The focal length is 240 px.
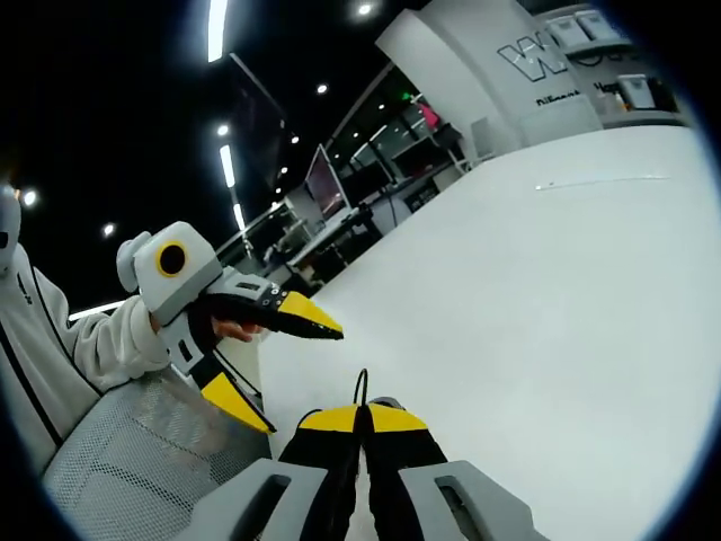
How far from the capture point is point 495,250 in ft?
0.90

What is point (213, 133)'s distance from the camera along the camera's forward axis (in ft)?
6.32

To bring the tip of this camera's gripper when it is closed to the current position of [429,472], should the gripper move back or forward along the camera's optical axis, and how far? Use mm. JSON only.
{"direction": "back", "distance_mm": 76}

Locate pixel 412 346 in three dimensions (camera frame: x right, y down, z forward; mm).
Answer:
(49, 58, 227)

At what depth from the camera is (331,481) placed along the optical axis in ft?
0.15

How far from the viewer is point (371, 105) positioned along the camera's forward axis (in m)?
3.06

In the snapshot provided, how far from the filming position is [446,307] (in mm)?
246

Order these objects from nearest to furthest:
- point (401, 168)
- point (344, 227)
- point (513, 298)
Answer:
1. point (513, 298)
2. point (344, 227)
3. point (401, 168)

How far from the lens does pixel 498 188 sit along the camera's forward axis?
1.557ft

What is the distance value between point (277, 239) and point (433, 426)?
12.726 ft

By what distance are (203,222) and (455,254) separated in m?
4.70

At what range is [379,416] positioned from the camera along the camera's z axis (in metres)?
0.09

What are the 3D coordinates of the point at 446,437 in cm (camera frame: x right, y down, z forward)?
(5.4, 9.7, 12.5)

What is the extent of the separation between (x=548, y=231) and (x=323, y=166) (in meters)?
0.67

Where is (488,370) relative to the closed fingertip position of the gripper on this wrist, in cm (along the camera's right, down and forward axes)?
(8.7, -0.1, 2.5)

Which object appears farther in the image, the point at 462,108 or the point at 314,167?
the point at 462,108

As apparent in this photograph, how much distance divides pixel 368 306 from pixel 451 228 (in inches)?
9.08

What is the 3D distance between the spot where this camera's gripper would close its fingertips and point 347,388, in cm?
11.3

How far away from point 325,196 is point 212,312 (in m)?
0.73

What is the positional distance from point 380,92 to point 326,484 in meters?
4.12

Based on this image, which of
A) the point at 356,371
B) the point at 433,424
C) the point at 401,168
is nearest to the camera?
the point at 433,424

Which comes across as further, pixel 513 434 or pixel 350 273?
pixel 350 273

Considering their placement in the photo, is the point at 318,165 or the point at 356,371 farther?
the point at 318,165

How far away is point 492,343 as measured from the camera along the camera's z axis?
0.549 feet

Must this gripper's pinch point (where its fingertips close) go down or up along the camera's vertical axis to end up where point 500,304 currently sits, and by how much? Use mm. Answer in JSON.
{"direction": "up", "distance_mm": 46}

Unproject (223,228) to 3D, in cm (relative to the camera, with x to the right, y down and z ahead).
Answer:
(-296.6, -125.5, 431.8)

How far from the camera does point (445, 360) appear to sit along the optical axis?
0.609 feet
